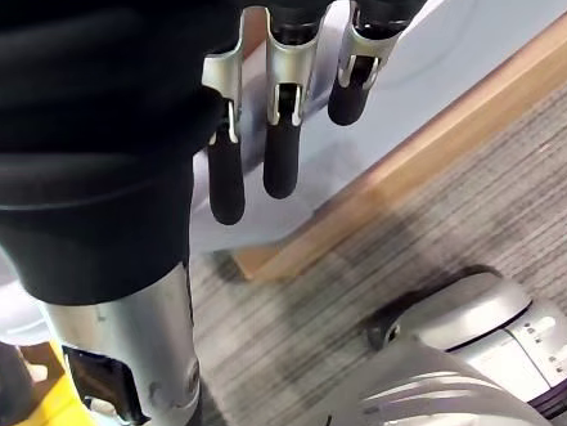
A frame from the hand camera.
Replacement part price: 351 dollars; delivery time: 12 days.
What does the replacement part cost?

The replacement part costs 351 dollars.

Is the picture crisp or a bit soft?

The picture is a bit soft, with fine details smeared in places.

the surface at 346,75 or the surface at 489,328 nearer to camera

surface at 346,75

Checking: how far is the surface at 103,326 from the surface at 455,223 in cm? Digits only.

57.8

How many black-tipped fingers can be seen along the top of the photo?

Three.

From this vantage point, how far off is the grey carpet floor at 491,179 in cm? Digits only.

57.3

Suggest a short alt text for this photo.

Robot hand above a table edge and striped carpet

